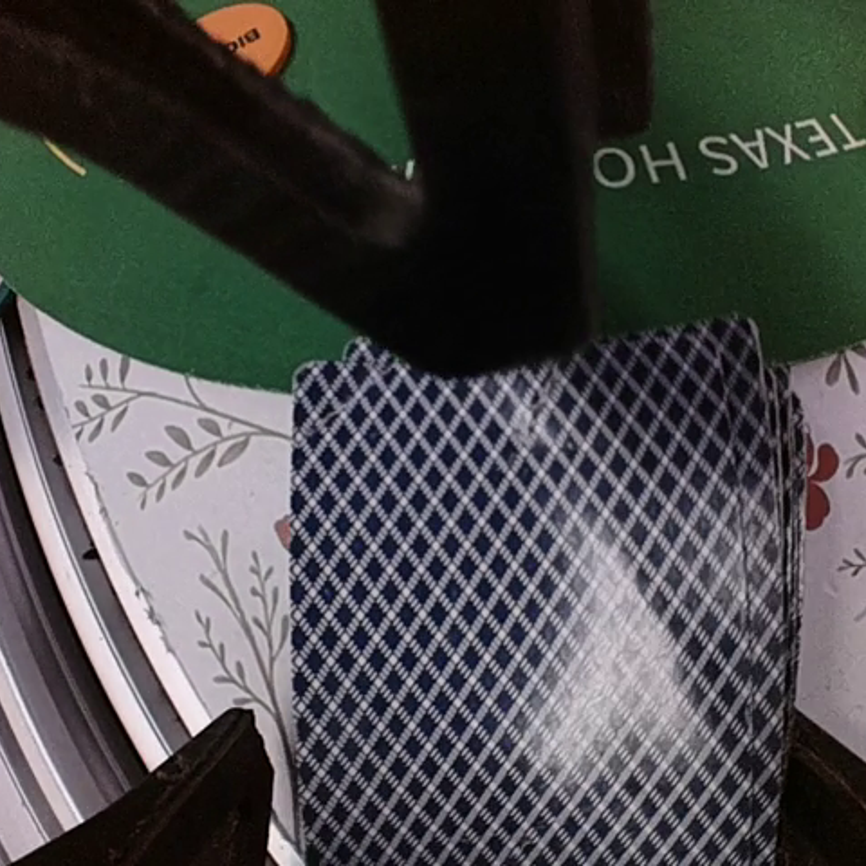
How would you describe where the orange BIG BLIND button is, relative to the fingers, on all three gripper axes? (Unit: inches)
Roughly 2.6 inches to the left, 5.0 inches up and 4.2 inches forward.
